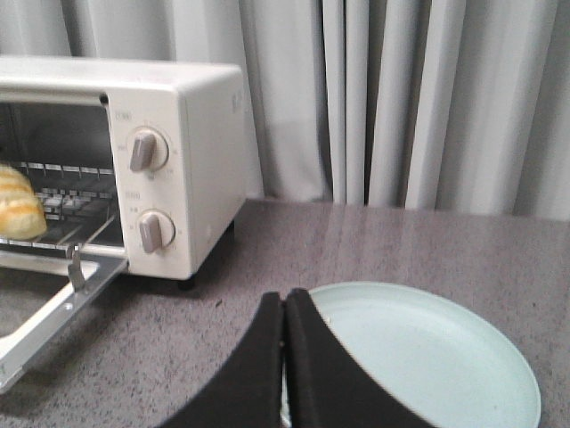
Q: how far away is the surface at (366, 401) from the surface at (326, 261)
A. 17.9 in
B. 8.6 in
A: A.
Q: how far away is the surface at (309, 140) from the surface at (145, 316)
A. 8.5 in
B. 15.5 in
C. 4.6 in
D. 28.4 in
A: B.
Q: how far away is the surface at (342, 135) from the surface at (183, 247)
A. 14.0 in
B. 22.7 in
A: A.
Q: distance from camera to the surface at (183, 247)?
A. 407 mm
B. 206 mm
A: A.
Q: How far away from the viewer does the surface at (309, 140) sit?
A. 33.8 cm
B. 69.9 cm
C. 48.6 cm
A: B.
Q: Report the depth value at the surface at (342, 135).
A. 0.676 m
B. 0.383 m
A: A.
